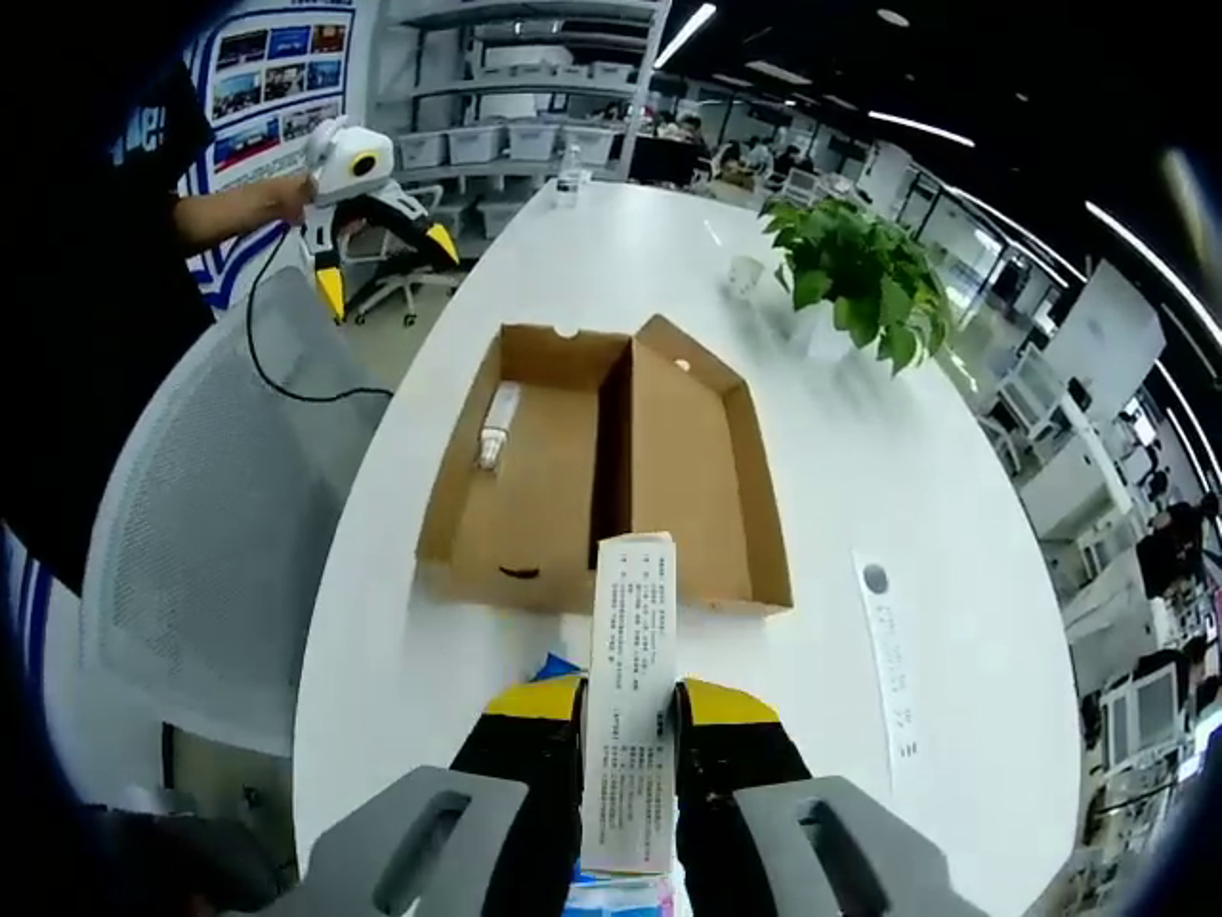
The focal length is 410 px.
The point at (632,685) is 21.8 cm above the table.
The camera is 34.1 cm above the table.
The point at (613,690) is 21.8 cm above the table.
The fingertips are 20.9 cm off the table.
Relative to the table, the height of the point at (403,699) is 0.0 cm.
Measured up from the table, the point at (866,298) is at 17.5 cm.
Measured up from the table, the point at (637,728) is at 21.9 cm.
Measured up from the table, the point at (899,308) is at 19.7 cm.
